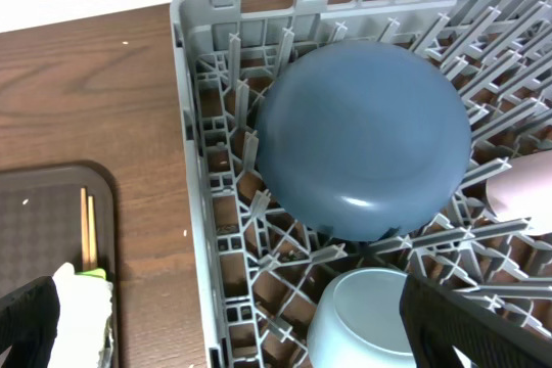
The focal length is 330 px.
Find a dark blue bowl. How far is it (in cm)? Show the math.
Pixel: (363, 123)
Opposite edges: (260, 141), (469, 141)
Size in pixels = 469 − 260 = 209 px
Physical size ≈ 17.9 cm
Depth = focal length × physical size ÷ size in pixels = 330 × 17.9 ÷ 209 = 28.3 cm
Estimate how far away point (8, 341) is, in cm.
7.3
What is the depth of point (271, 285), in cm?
33.2
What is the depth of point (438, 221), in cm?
34.3
